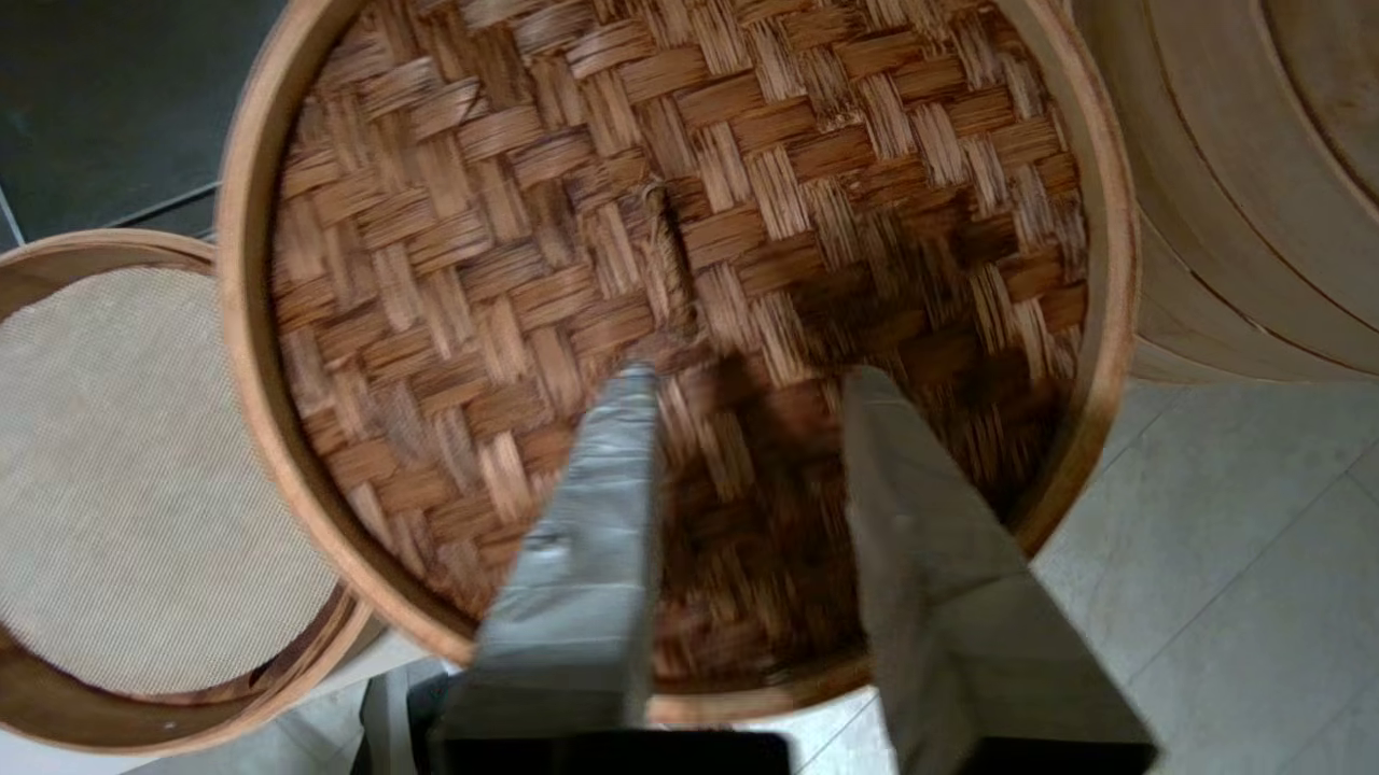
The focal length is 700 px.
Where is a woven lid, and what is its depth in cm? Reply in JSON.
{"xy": [840, 127], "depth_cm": 20.4}
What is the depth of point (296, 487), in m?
0.20
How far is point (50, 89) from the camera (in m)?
0.38
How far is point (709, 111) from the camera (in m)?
0.20
